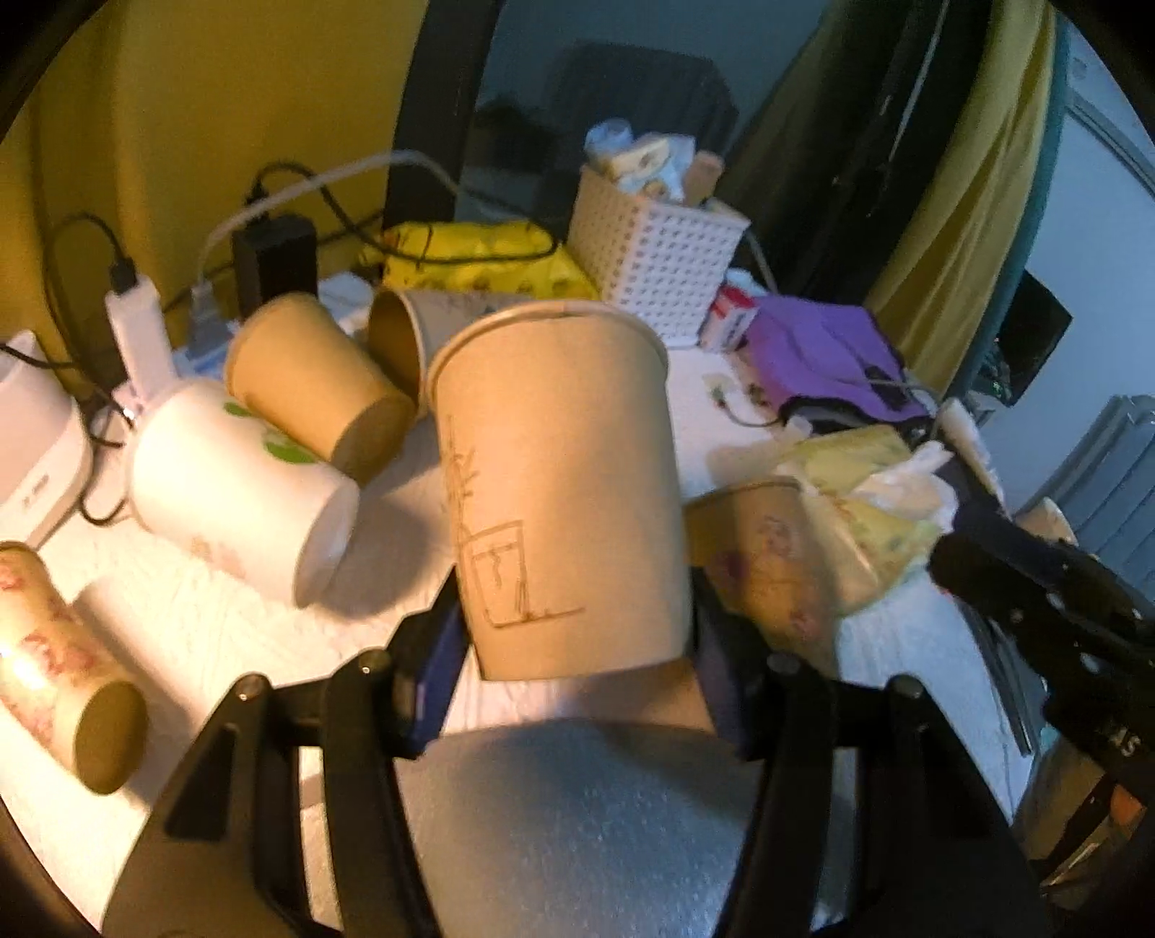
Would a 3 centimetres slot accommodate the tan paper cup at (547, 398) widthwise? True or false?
false
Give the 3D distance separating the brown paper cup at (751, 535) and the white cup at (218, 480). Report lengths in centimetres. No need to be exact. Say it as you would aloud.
eighteen centimetres
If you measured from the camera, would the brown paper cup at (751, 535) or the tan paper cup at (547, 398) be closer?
the tan paper cup
